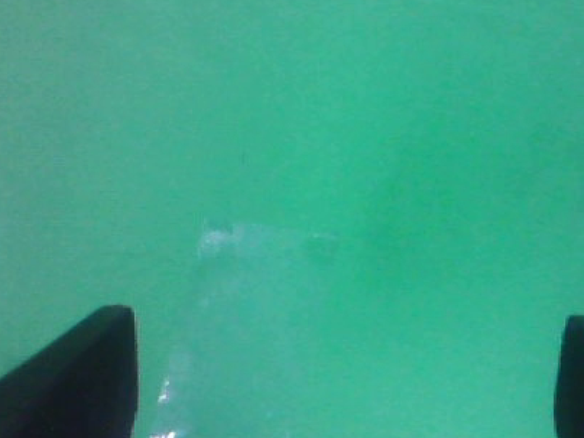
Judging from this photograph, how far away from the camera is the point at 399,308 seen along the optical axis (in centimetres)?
31.0

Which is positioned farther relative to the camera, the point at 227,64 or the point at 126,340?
the point at 227,64

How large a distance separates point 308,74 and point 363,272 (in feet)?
0.285

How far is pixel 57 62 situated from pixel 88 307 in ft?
0.332

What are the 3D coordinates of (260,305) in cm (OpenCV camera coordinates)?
(-1.3, 3.6, 31.0)

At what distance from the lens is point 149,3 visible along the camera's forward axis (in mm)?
296

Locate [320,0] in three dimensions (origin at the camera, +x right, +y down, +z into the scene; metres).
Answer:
(0.012, -0.090, 0.295)

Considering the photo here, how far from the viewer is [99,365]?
0.101 meters

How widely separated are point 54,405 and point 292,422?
238 millimetres

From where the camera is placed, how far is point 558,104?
0.299 m

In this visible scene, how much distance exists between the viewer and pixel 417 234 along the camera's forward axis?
0.306 m

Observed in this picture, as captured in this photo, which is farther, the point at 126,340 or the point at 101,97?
the point at 101,97

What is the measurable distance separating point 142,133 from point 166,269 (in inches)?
2.25

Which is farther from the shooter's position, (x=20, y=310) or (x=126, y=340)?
(x=20, y=310)

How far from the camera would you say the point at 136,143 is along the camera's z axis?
0.994 ft

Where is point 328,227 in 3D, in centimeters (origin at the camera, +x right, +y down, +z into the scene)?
(1.6, 0.4, 30.6)

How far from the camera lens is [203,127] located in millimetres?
302

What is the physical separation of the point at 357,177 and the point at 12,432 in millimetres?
233

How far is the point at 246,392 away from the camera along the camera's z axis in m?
0.315

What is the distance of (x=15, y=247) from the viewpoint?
0.310 m

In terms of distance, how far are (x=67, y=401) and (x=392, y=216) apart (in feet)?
0.738
